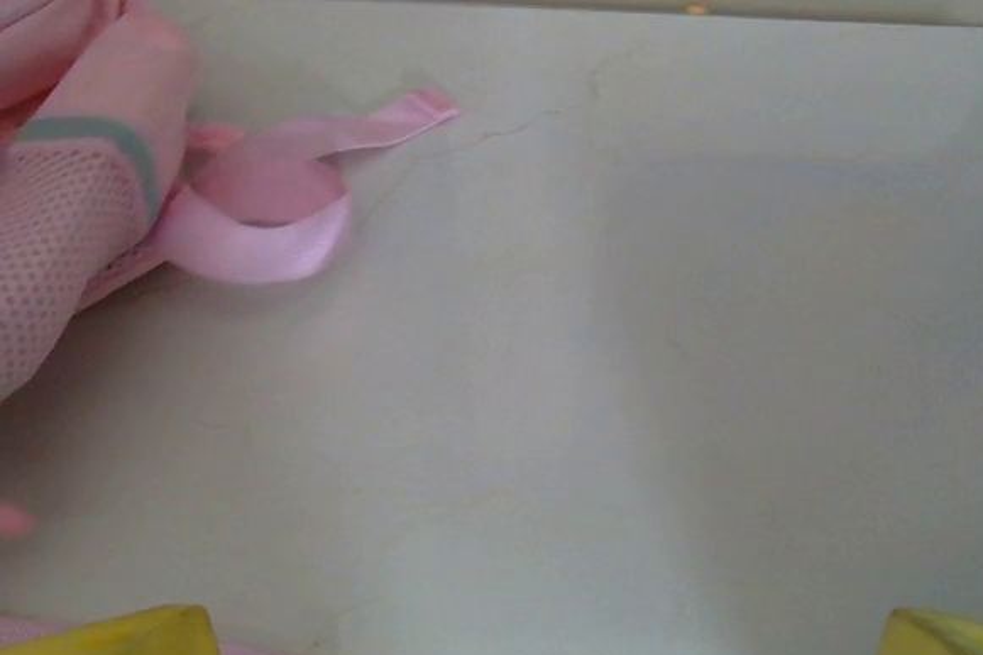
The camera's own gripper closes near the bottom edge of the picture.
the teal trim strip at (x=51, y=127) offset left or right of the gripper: left by 14.7 cm
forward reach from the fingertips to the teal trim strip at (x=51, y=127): 14.0 cm
